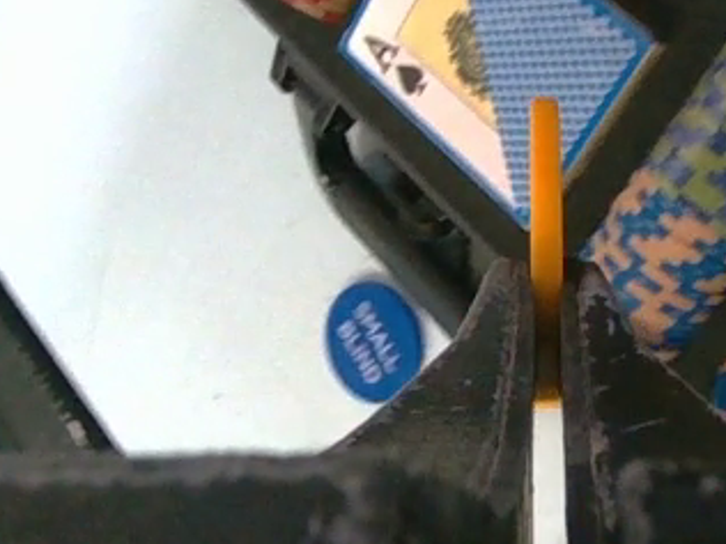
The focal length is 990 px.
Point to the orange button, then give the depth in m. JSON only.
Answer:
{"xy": [543, 184], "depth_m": 0.134}

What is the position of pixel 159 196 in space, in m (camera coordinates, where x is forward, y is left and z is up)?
(0.490, 0.093, 0.037)

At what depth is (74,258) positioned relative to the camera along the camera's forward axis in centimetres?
54.3

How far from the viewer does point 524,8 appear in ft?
0.882

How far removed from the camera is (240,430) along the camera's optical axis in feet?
1.546

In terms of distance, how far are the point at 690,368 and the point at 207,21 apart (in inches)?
11.29

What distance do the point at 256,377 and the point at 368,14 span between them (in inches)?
8.02

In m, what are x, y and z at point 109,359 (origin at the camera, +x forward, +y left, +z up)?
(0.533, 0.122, -0.042)

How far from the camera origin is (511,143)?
27.8 centimetres

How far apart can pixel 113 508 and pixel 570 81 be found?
242 millimetres

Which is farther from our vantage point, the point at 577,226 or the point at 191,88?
the point at 191,88

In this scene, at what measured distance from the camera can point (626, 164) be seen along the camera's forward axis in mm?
260

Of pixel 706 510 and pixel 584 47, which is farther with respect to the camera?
pixel 584 47

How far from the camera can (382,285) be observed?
0.399 metres

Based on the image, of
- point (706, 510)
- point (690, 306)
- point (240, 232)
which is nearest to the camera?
point (706, 510)

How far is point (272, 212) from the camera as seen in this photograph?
439mm

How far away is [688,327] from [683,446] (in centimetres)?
18.0

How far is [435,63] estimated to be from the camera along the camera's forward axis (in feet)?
0.957
